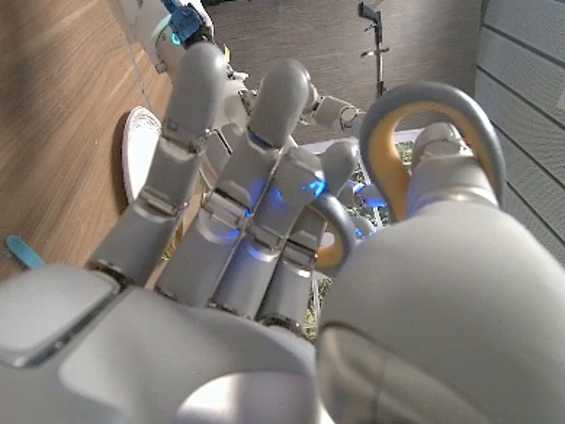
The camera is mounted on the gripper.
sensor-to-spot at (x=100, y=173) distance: 0.46m
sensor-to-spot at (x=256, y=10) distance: 1.91m
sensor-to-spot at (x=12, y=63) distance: 0.32m
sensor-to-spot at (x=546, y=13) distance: 1.58m
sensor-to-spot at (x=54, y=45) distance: 0.39m
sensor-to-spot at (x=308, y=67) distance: 2.01m
